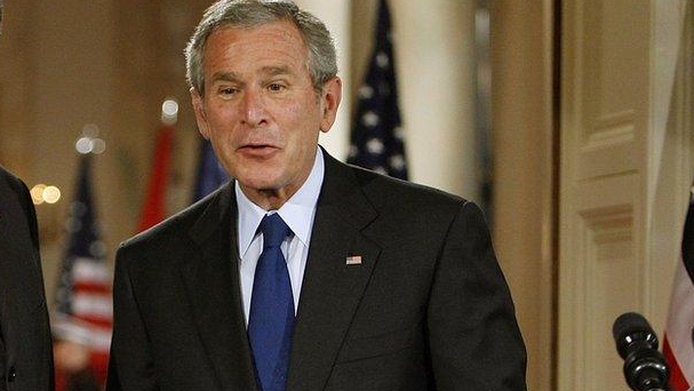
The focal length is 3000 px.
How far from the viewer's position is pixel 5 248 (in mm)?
5385

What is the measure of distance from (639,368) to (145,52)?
23449 millimetres

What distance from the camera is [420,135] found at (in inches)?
535

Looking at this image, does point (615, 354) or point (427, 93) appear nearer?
point (615, 354)

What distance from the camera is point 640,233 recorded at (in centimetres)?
815

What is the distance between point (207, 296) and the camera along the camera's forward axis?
524 centimetres

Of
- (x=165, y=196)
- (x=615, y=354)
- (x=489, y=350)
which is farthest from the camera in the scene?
(x=165, y=196)

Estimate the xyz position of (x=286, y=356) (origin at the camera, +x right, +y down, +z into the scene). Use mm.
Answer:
(-103, 272, 5078)

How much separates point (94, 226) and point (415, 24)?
11.7m

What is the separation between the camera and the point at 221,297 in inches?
205

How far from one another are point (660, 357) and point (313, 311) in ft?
3.69

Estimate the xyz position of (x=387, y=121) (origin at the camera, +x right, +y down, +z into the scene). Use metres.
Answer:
(0.17, -0.32, 13.09)

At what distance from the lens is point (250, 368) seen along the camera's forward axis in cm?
503

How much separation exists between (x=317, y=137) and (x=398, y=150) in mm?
7758

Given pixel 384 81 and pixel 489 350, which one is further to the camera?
pixel 384 81

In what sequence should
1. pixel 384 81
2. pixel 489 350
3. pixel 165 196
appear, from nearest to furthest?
pixel 489 350
pixel 384 81
pixel 165 196

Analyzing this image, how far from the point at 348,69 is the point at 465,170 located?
2.91 m

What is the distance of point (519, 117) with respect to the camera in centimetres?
1076

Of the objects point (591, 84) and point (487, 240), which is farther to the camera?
point (591, 84)

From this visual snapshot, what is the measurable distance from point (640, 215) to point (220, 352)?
10.5 feet

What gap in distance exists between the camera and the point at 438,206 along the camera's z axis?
519cm

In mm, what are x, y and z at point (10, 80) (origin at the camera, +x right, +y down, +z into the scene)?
(-3037, -1039, 27045)

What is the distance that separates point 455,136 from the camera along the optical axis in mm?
13622
